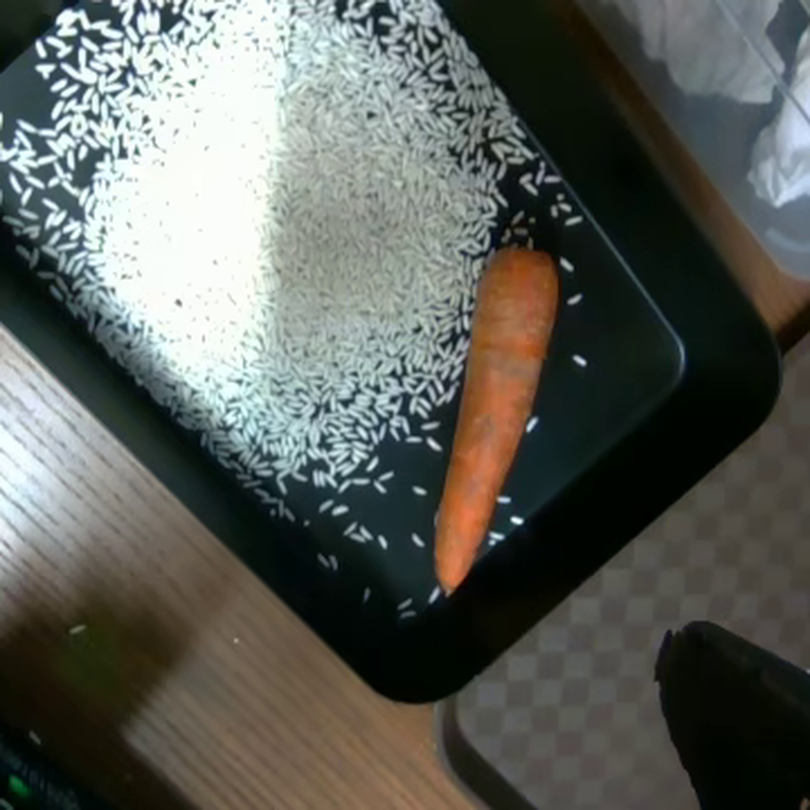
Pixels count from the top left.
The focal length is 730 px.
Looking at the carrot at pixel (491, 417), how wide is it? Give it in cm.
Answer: I'd say 2.4 centimetres.
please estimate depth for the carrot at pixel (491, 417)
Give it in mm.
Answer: Maybe 261 millimetres.
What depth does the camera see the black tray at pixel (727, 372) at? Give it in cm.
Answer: The black tray at pixel (727, 372) sits about 27.3 centimetres away.
